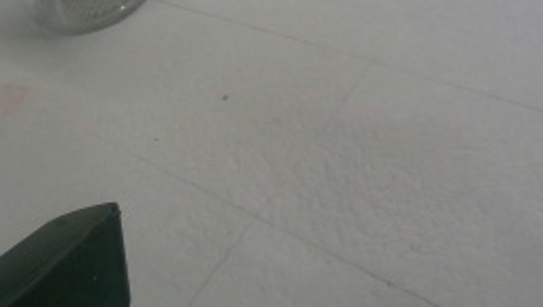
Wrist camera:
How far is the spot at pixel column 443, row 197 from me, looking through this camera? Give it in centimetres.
16.2cm
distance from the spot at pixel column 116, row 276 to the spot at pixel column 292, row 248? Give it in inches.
3.3in
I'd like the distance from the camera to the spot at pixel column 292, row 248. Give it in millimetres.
161mm
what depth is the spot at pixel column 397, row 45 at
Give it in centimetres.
21.7cm
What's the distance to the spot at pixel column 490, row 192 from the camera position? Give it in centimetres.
15.8cm
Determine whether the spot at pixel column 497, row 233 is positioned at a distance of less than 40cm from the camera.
yep
